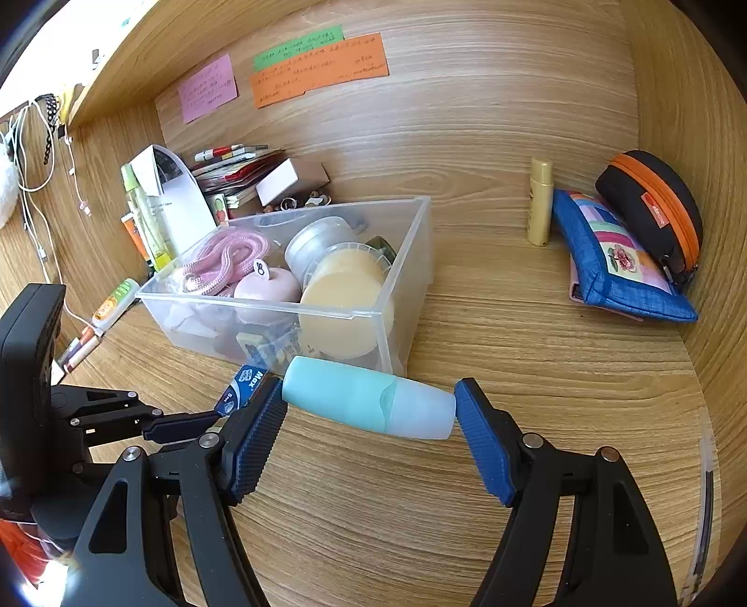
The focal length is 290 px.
If the yellow tube at pixel (x=540, y=207) had been mistakenly moved to exactly where the light blue tube at pixel (x=368, y=403) is, which way would it need to go back in the image, right or left?
Right
If this shot were printed on clear film and looked at from the back, would the blue pouch at pixel (x=612, y=261) appear on the right or left of the light blue tube at pixel (x=368, y=403)?
Left
If the yellow tube at pixel (x=540, y=207) were moved to exactly where the light blue tube at pixel (x=368, y=403) is, would it look bigger in the photo?
Yes
Compared with the yellow tube at pixel (x=540, y=207), does the blue pouch at pixel (x=612, y=261) need the focus ring turned more toward infinity?
No
With only the camera's flash lighting them and equally reflective surfaces, which should I tell someone will look brighter, the blue pouch at pixel (x=612, y=261) or the light blue tube at pixel (x=368, y=403)?
The light blue tube
